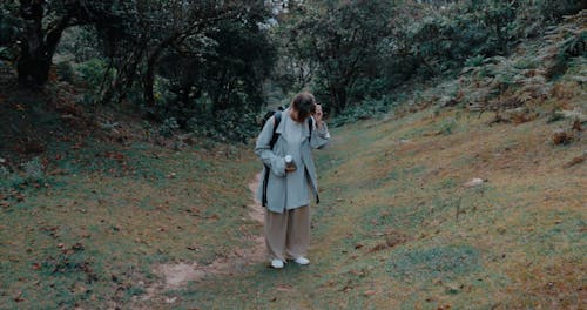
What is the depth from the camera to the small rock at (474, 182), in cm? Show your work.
Edges: (464, 184), (484, 180)
Physical size parallel to the image plane ≈ 30.7 cm
Apparent size = √((484 - 464)² + (184 - 180)²) = 20 px
Focal length ≈ 560 px
Distance from the camera = focal length · physical size / apparent size = 560 · 30.7 / 20 = 859.6 cm
